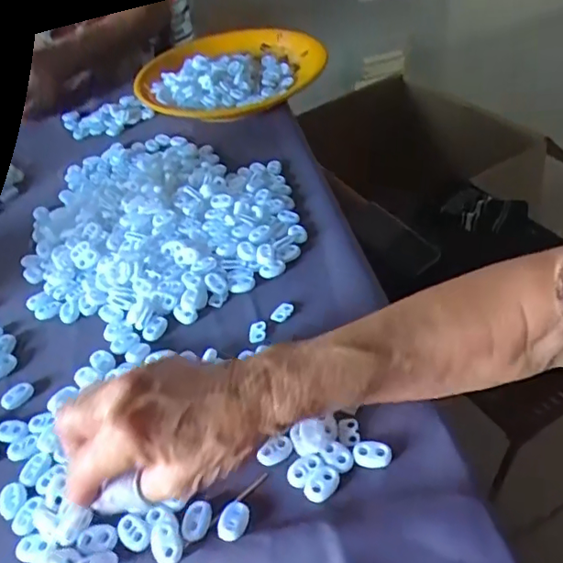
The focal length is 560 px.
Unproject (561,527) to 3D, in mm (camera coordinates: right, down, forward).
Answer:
(370, 325, 737)

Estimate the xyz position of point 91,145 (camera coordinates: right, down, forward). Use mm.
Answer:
(-224, -160, 655)

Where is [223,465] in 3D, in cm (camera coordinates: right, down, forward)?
(-2.9, 9.0, 27.3)

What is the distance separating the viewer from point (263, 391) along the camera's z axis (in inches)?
10.80

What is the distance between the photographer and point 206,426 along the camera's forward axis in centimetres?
26.5

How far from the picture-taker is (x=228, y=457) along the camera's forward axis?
0.892 feet

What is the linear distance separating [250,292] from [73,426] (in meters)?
0.195

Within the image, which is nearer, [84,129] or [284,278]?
[284,278]

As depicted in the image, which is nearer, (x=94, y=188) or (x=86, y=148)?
(x=94, y=188)

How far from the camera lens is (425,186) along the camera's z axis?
1.248 meters

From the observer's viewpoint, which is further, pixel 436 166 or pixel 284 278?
pixel 436 166

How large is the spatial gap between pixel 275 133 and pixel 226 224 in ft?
0.525

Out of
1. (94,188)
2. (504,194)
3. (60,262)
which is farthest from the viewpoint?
(504,194)

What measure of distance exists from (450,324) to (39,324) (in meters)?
0.323

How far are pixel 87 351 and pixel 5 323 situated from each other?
0.093 meters

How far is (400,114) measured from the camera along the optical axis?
108.1 centimetres

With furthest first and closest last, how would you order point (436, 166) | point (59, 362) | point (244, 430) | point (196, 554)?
point (436, 166)
point (59, 362)
point (196, 554)
point (244, 430)

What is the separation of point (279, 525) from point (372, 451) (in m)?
0.070

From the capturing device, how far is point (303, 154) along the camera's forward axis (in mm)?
591

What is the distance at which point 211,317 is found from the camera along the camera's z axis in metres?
0.439

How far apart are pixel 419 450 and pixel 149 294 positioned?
237mm

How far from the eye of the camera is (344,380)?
284mm

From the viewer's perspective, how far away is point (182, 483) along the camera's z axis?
27.6 centimetres
